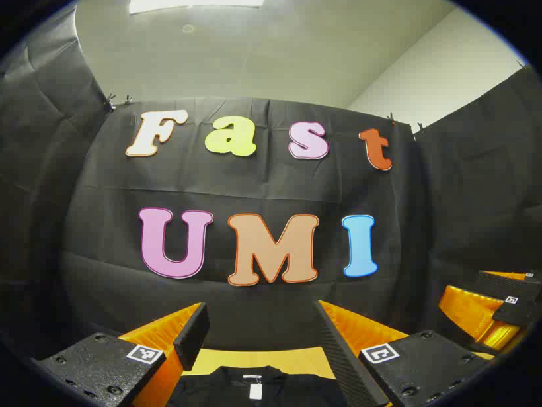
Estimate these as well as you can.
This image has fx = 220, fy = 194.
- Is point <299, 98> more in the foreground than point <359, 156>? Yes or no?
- no
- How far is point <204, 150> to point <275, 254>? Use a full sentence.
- A straight line from point <204, 150> to point <275, 254> would be 21.8 inches long.
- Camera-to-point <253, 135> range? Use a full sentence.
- From the lens, point <253, 135> is about 34.7 inches away.
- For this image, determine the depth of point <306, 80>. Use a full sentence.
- The depth of point <306, 80> is 76.7 inches.
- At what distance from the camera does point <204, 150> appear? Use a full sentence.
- From the viewpoint of this photo, point <204, 150> is 32.4 inches away.
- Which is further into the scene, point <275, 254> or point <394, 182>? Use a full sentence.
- Measured from the camera, the farther of point <275, 254> and point <394, 182> is point <394, 182>.
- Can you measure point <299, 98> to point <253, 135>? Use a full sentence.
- Going straight from point <299, 98> to point <253, 135> covers 72.4 inches.
